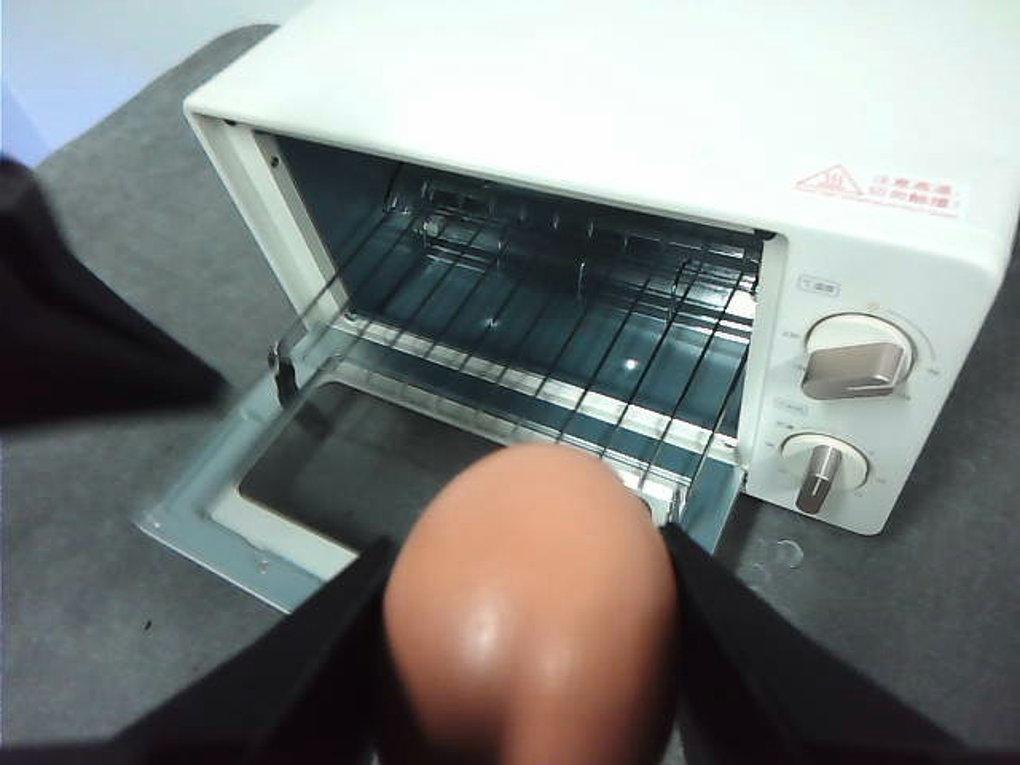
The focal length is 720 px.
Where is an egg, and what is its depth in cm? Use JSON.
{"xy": [529, 601], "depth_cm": 8.8}
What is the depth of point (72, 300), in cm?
18.2
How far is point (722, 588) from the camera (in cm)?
9.7
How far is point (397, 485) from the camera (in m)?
0.44
